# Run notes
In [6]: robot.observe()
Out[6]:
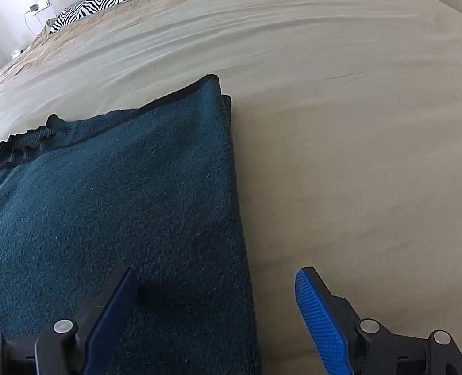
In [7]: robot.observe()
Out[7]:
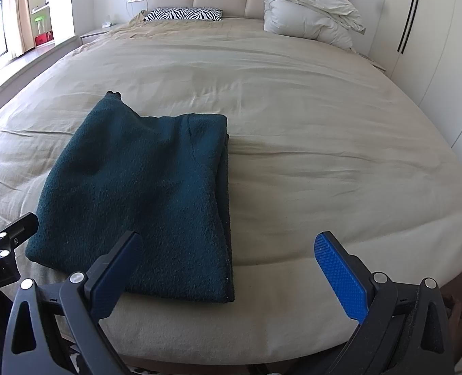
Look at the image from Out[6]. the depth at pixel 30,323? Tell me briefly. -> 126 mm.
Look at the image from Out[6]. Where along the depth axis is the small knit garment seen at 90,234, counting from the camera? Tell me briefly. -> Approximately 163 mm.
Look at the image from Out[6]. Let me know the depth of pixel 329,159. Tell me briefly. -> Looks like 189 mm.
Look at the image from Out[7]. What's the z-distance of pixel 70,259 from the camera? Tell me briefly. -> Approximately 130 mm.
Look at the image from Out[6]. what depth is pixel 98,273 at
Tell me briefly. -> Somewhere near 144 mm.
